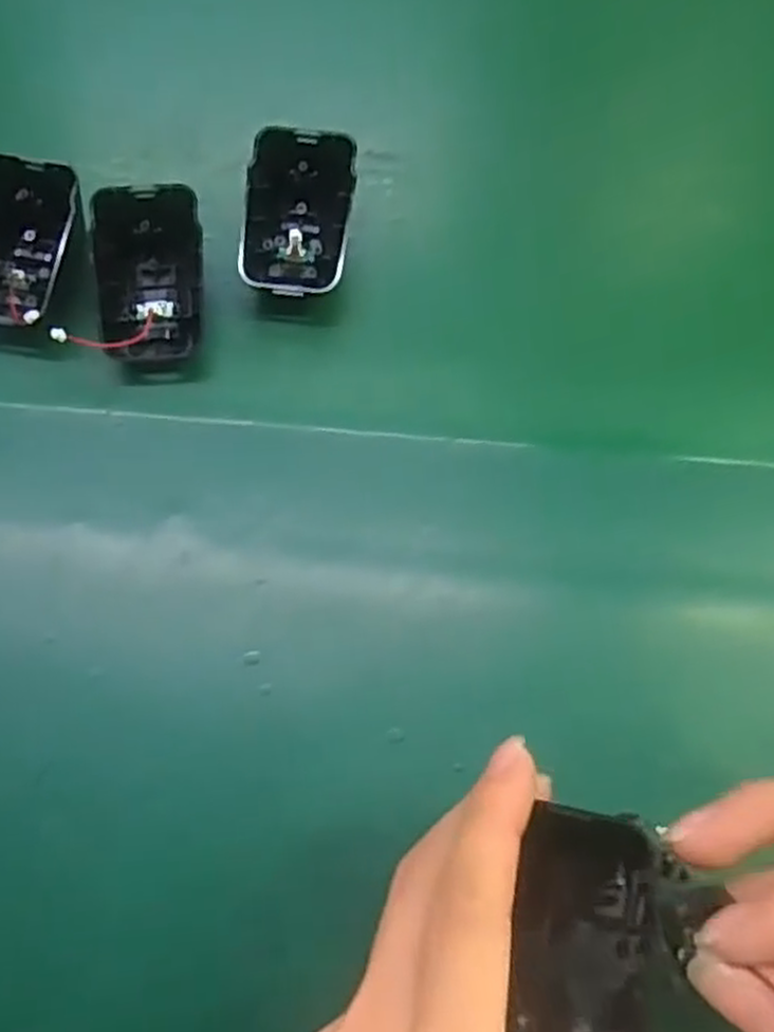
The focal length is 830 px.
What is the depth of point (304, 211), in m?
0.34
